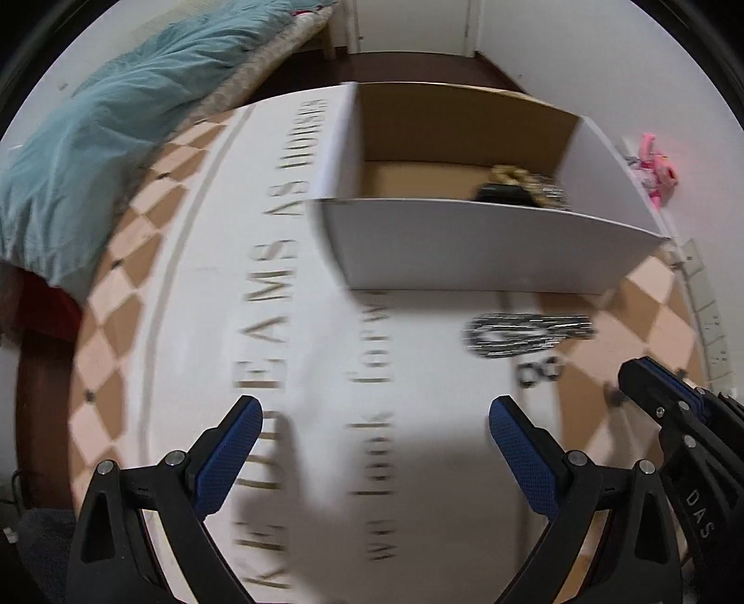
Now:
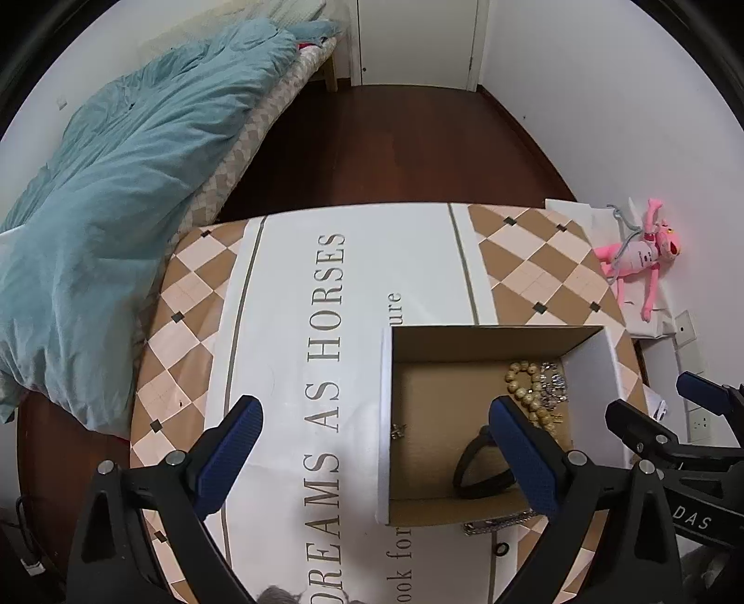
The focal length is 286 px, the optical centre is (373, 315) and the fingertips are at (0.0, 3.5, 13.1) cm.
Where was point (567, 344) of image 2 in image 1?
[555, 145]
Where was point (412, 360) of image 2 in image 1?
[384, 159]
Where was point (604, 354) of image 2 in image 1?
[596, 149]
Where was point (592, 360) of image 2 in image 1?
[586, 159]
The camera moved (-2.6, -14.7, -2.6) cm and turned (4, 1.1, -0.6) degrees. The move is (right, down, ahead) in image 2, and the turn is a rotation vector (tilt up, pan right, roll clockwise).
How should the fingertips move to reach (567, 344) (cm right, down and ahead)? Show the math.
Match in image 1: (555, 145)
Lens distortion: too large to triangulate
Depth by eye: about 20.2 cm
Right of the camera: about 16.6 cm
Down from the camera: about 2.5 cm
From the fingertips = (right, down, depth) - fingertips = (16.6, 2.5, 20.2) - (0.0, 3.5, 13.1) = (16.6, -1.0, 7.1) cm
Would the fingertips close on that exact spot? no
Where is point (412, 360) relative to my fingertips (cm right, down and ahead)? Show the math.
Match in image 1: (384, 159)
Lens distortion: too large to triangulate
Depth by eye: about 23.1 cm
Right of the camera = (x - centre x) * depth / focal length = (412 - 373) * 23.1 / 286 = 3.2 cm
Down from the camera = (y - centre y) * depth / focal length = (360 - 315) * 23.1 / 286 = 3.6 cm
From the fingertips = (right, down, depth) - fingertips = (3.2, 3.6, 23.1) - (0.0, 3.5, 13.1) = (3.2, 0.1, 10.0) cm
Would the fingertips close on that exact spot? no
